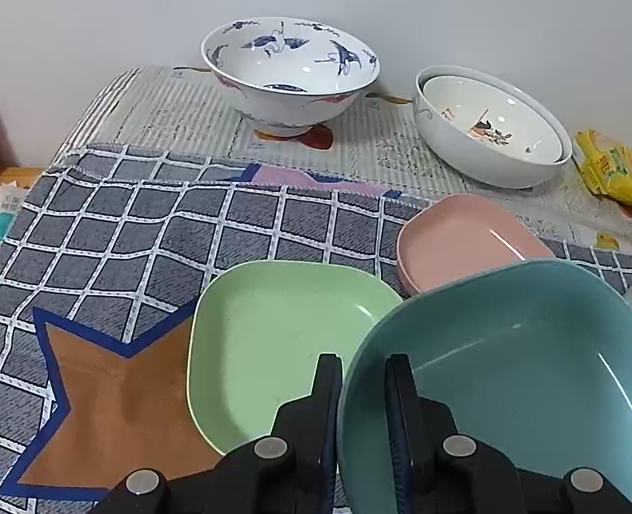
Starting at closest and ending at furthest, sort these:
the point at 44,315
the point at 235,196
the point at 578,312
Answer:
the point at 578,312 → the point at 44,315 → the point at 235,196

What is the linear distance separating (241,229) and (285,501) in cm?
26.0

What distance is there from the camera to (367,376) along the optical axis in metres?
0.121

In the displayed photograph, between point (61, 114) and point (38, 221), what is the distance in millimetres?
330

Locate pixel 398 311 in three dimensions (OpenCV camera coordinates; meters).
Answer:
(0.025, 0.017, 0.126)

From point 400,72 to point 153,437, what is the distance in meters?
0.487

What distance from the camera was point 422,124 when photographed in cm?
40.8

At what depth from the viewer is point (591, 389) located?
0.140 meters

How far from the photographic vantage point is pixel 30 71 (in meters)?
0.465

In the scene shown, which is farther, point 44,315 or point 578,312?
point 44,315

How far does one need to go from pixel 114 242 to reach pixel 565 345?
303 mm

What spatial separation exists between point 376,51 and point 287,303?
35.7 centimetres

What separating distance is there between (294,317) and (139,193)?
6.84 inches

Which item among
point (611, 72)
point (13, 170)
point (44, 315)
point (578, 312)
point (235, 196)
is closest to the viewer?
point (578, 312)

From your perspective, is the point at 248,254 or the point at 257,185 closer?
the point at 248,254

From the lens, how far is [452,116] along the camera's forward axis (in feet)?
1.586

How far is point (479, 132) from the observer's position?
47.9 cm

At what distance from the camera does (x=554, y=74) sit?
0.473 meters

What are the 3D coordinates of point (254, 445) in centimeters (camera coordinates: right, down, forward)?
(-1.3, 3.7, 7.7)

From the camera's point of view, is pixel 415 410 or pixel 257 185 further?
pixel 257 185

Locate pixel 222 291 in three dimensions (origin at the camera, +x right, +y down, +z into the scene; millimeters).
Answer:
(-63, 23, 274)

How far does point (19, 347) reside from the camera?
217 millimetres

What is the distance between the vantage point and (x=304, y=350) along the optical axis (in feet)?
0.896
